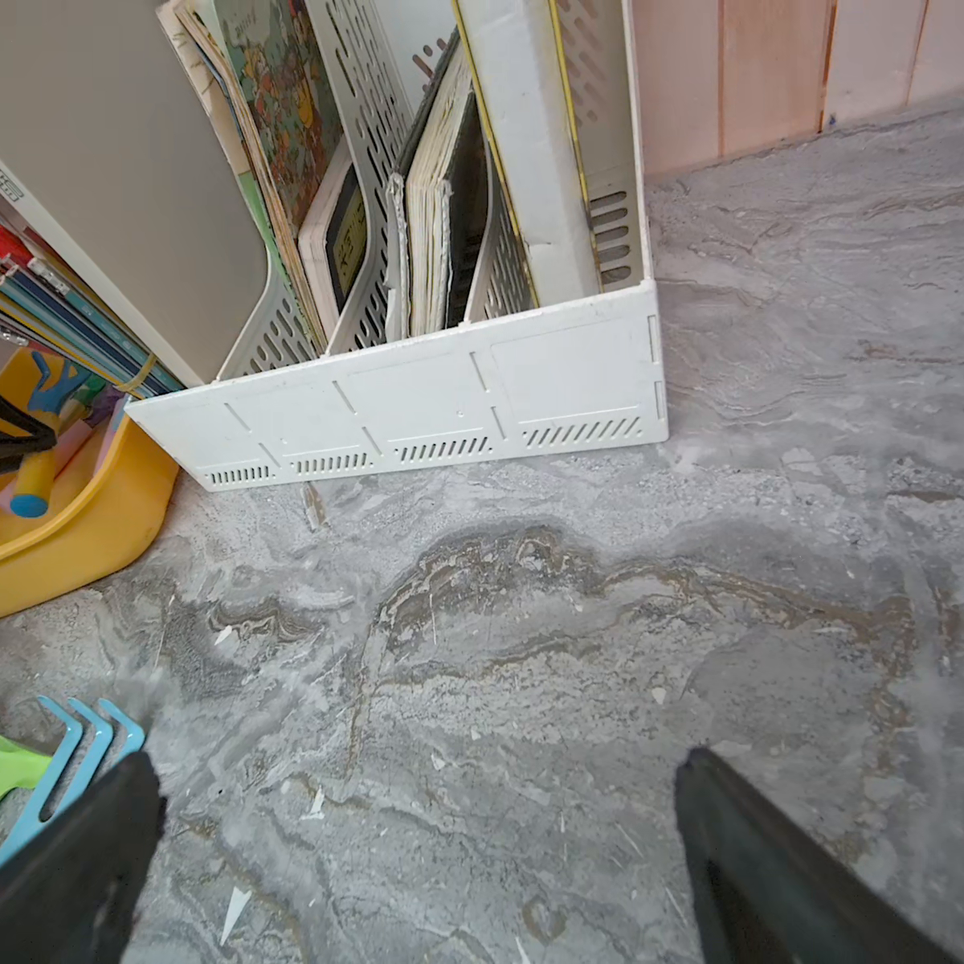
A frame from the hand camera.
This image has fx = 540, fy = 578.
Q: Is the gap between the fingertips and the white file organizer at (434, 418) smaller than 14 cm? (Y/N)
A: N
